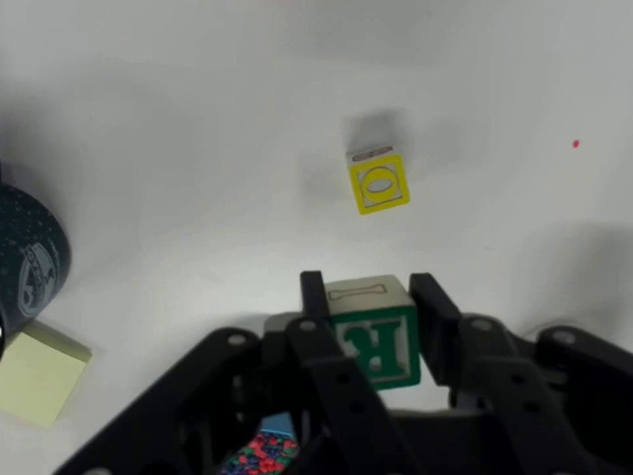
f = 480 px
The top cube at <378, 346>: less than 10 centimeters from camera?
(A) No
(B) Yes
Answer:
(A) No
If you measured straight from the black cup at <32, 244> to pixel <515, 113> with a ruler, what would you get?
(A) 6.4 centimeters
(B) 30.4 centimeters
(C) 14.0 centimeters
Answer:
(B) 30.4 centimeters
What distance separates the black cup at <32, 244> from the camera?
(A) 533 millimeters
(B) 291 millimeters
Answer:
(B) 291 millimeters
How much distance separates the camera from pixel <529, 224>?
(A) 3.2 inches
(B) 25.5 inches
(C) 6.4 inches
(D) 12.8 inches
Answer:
(D) 12.8 inches
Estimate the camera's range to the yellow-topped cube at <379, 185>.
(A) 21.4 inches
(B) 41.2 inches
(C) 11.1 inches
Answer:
(C) 11.1 inches
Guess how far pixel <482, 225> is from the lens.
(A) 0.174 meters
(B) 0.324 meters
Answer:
(B) 0.324 meters
